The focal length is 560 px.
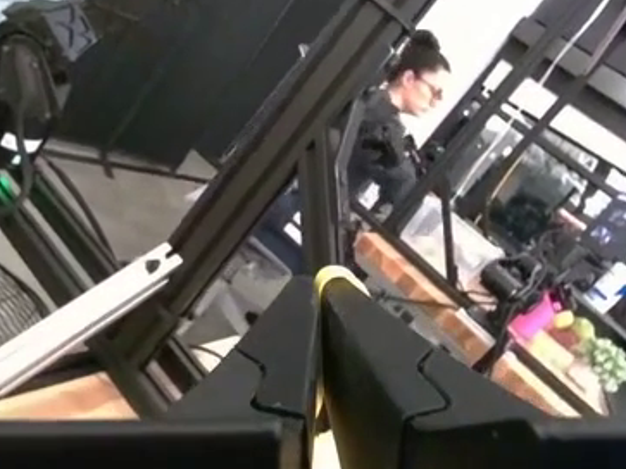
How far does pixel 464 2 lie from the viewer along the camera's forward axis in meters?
3.457

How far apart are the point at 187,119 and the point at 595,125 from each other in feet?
9.414

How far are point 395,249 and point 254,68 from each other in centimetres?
224.3

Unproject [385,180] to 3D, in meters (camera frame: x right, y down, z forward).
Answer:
(0.202, -0.155, 1.609)

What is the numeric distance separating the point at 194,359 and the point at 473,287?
1.078m

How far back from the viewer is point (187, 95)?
303.8cm

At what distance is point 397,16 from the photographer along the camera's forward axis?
1.062 ft

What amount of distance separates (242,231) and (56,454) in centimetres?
34.0

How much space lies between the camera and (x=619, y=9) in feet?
7.165

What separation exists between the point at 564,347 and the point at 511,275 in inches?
28.46

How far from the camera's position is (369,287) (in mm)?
1374

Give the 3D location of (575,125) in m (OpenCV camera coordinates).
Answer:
(1.873, -0.788, 4.118)

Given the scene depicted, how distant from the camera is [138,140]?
117.47 inches

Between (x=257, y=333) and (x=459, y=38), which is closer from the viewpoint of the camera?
(x=257, y=333)

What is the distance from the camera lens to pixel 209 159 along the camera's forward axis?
3.587 meters

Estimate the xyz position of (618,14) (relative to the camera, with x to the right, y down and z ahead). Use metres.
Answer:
(1.173, -0.848, 2.197)

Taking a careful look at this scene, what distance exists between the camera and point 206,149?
3506 millimetres

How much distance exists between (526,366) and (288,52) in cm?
268.8

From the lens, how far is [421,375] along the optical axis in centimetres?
6.8

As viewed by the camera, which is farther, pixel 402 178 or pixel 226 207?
pixel 402 178

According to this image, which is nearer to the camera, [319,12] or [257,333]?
[257,333]

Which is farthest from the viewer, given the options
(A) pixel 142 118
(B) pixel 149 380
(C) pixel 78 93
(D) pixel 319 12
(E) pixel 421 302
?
(D) pixel 319 12

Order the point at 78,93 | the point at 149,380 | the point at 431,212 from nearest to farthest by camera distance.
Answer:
the point at 149,380, the point at 431,212, the point at 78,93
